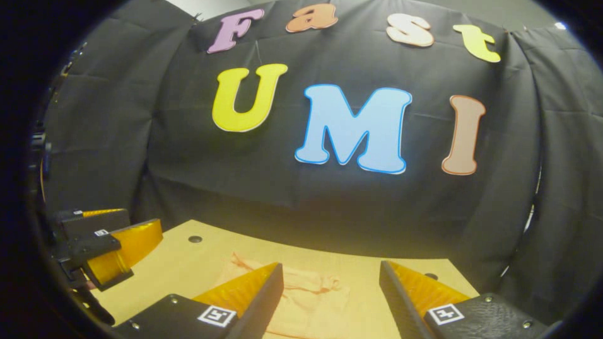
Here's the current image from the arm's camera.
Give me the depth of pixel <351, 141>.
589 millimeters
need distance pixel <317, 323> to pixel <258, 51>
1024 millimeters
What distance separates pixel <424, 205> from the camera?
552 millimeters
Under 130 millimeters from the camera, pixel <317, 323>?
no
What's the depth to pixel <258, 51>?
688 millimeters
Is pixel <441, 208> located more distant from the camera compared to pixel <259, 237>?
no
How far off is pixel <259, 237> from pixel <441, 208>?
669 millimeters
